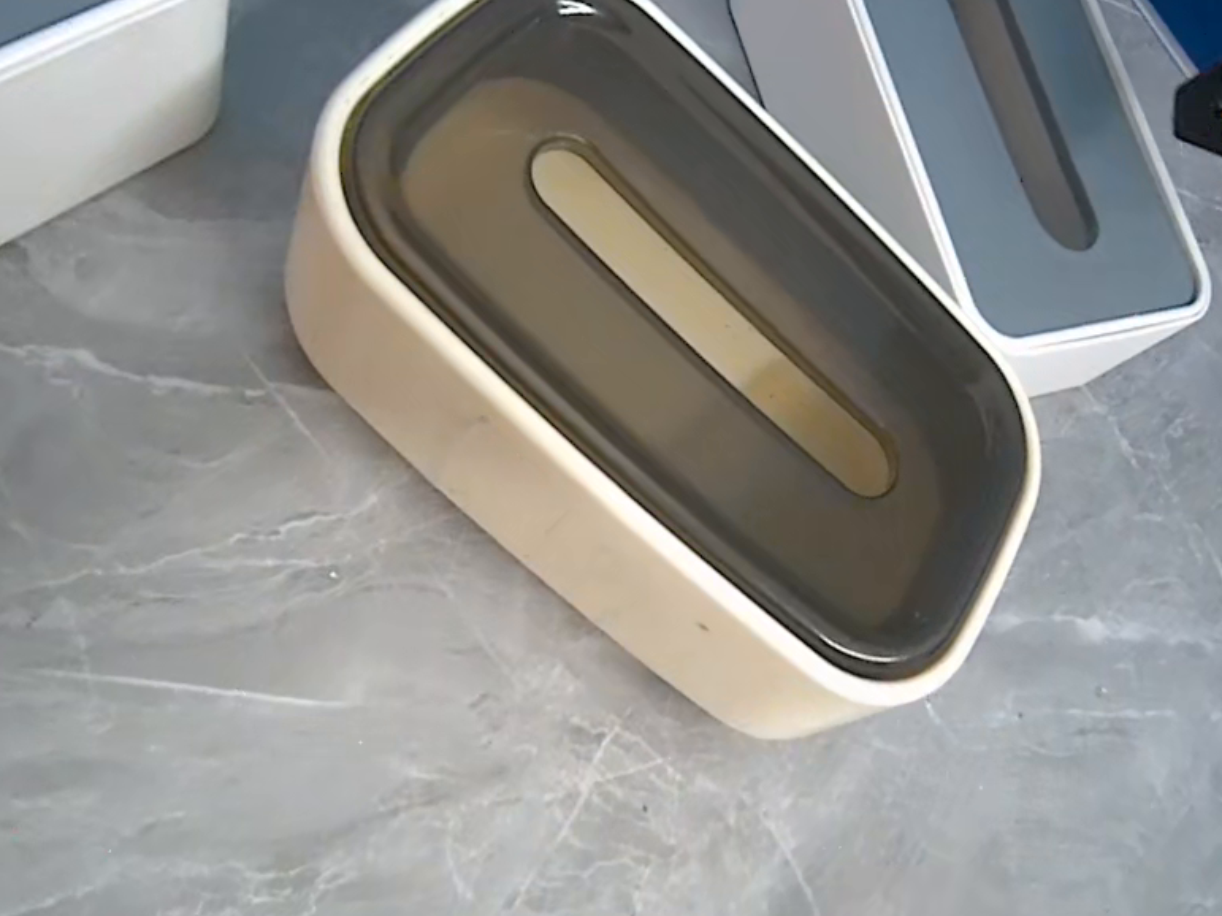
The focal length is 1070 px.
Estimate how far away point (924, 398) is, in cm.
30.2
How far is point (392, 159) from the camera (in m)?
0.242
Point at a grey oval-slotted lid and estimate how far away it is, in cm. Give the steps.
Location: (553, 72)
Edge pixels: (423, 46), (983, 587)
Apparent span = sqrt((983 - 423)^2 + (587 - 46)^2) = 779 px
Physical span ≈ 18.9 cm
Distance from the camera = focal length * physical span / apparent span = 1070 * 18.9 / 779 = 26.0 cm
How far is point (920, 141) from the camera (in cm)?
34.9
